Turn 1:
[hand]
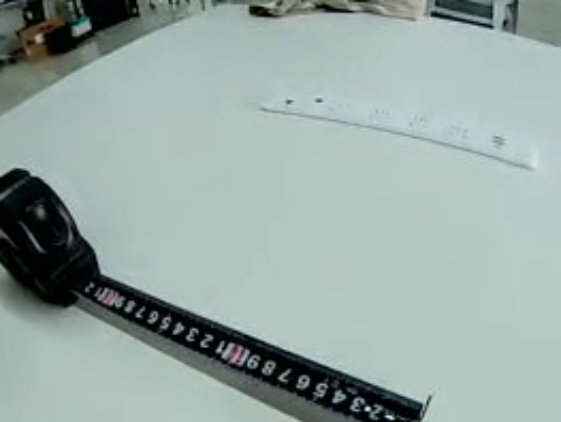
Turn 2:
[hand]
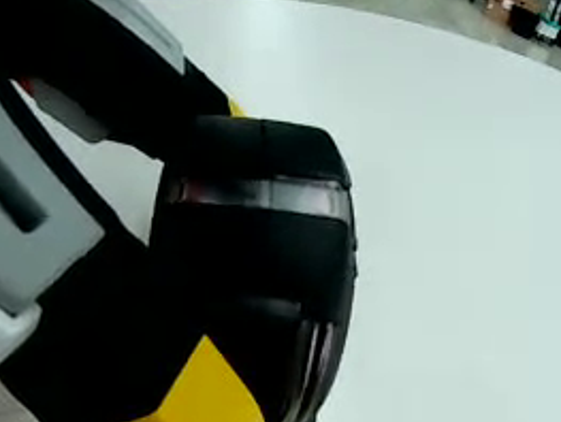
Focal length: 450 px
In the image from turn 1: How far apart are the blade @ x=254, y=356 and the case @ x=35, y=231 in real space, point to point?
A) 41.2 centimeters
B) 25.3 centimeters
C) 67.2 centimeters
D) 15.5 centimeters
D

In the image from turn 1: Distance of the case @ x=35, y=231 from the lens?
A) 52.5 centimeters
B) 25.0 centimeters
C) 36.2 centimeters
B

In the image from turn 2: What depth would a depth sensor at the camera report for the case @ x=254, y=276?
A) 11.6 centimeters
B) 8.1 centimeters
B

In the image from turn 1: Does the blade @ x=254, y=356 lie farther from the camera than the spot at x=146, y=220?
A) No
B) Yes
A

